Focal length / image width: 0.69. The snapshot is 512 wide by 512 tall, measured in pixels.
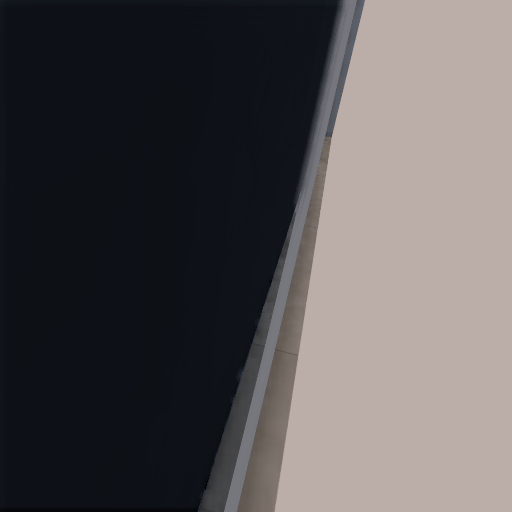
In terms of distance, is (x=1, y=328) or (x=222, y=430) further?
(x=222, y=430)

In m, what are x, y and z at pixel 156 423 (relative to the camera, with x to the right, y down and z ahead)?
(-0.051, 0.086, 0.186)

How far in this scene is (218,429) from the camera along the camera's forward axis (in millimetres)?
496

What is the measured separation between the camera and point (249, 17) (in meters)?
0.182

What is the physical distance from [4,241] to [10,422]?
40 mm

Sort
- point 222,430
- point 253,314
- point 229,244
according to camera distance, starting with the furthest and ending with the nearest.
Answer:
point 253,314
point 222,430
point 229,244

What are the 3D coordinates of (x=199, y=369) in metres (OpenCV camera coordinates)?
(-0.042, 0.083, 0.265)

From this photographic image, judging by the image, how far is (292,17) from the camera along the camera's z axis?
311 mm

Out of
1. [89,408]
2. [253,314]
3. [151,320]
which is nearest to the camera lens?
[89,408]

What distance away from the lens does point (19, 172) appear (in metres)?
0.063

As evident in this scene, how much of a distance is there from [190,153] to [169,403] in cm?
13.9

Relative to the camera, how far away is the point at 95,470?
4.90 inches

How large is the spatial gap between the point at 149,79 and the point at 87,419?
10.2cm

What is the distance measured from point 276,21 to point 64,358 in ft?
0.832

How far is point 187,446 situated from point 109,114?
0.278m

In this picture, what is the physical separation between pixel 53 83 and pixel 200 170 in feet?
0.316

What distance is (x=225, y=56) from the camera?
0.522 feet

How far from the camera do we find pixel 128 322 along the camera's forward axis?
123 mm

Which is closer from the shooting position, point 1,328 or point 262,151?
point 1,328

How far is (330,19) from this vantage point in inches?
33.59

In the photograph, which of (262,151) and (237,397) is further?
(237,397)

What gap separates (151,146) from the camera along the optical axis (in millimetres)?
110

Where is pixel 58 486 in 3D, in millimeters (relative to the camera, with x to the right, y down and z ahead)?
(-56, 65, 102)
